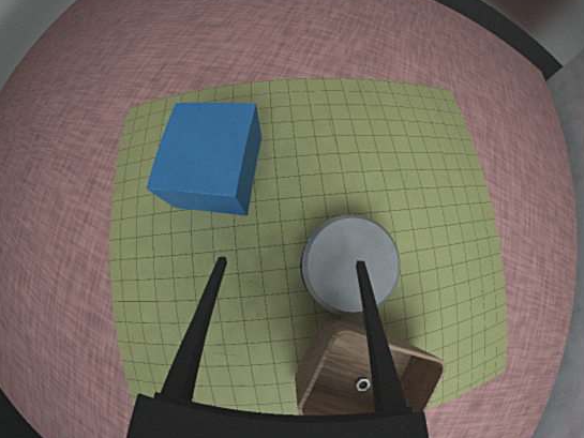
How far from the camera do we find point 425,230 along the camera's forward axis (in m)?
0.235

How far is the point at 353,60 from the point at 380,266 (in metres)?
0.277

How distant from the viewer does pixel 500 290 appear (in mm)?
220

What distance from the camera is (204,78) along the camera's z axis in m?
0.276

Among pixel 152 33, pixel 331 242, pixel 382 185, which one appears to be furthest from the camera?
pixel 152 33

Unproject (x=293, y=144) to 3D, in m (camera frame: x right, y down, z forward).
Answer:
(0.001, -0.079, 0.253)

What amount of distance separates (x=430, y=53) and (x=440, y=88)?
90 mm

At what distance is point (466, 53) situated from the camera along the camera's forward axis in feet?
1.043

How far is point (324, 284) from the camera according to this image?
0.615ft

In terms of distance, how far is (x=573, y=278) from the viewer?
22.3cm

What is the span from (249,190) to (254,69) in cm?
17.7

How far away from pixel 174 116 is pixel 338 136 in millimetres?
168

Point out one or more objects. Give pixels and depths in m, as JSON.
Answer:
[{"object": "nut", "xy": [363, 387], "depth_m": 0.192}, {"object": "bin", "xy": [355, 365], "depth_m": 0.201}, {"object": "can", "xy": [340, 258], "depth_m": 0.192}, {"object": "box", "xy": [208, 157], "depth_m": 0.182}]

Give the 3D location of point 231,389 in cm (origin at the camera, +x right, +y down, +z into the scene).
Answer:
(-6.1, 16.4, 19.6)

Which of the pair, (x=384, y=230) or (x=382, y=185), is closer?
(x=384, y=230)

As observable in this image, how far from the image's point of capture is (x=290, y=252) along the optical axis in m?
0.228

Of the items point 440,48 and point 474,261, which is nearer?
point 474,261

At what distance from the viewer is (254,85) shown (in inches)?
10.68
